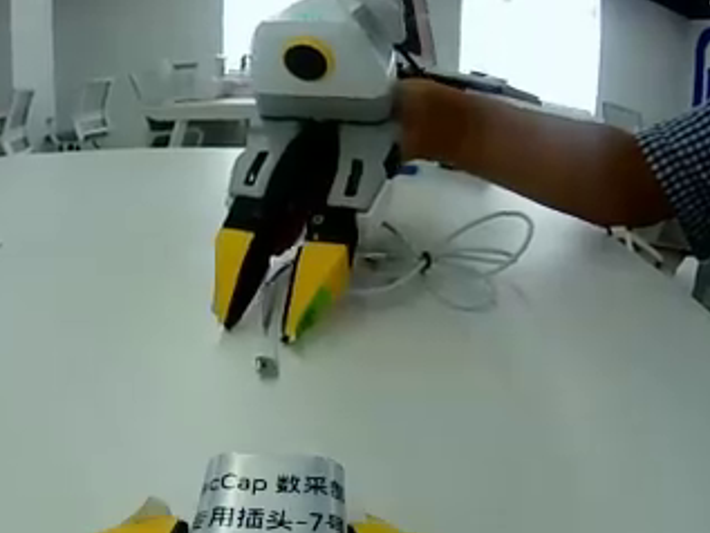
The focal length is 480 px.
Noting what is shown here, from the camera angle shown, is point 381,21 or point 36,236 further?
point 36,236

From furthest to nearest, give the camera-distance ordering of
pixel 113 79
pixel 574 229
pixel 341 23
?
pixel 113 79, pixel 574 229, pixel 341 23

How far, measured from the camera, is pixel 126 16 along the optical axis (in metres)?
3.81

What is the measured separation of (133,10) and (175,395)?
4.89 metres

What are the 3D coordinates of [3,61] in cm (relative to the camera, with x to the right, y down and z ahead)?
(-276.3, -179.8, 283.6)

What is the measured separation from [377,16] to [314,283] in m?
0.15

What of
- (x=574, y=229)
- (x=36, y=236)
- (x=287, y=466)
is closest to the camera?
(x=287, y=466)

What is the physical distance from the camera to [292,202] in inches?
10.61

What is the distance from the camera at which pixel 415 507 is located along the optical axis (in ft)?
0.47

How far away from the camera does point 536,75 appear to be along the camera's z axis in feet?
13.38

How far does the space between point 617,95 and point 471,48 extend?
5.066 feet

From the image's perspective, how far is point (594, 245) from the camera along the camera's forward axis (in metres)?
0.45

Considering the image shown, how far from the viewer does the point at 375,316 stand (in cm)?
26.5

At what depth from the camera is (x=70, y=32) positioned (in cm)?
375.9

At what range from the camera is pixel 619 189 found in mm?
379

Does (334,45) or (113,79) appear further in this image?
(113,79)

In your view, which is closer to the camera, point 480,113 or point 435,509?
point 435,509

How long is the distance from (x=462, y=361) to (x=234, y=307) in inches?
4.68

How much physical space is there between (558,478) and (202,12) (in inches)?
187.72

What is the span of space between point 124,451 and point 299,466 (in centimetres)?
8.2

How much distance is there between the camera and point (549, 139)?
36.7 centimetres

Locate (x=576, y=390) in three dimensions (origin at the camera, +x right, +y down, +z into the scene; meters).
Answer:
(0.116, 0.059, 0.217)

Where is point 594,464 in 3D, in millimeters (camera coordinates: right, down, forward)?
(105, 78, 168)
